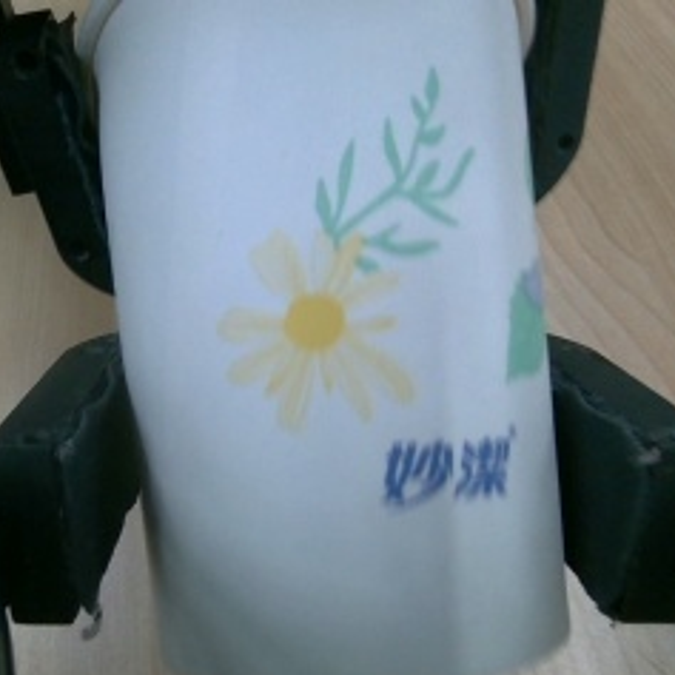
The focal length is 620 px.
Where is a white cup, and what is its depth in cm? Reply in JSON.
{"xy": [317, 126], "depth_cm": 6.3}
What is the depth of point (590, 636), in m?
0.146
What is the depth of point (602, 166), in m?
0.226
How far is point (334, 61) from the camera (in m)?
0.062
